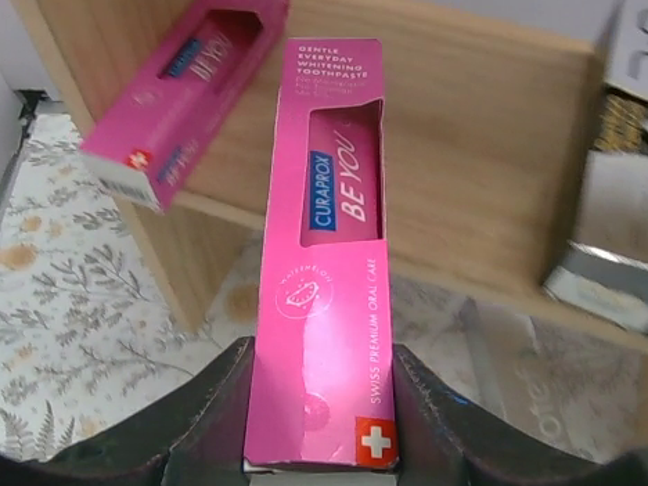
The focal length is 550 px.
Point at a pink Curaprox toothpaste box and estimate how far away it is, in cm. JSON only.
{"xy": [151, 137], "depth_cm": 25.1}
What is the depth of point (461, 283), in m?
0.258
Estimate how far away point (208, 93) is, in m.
0.275
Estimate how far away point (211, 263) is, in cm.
45.5
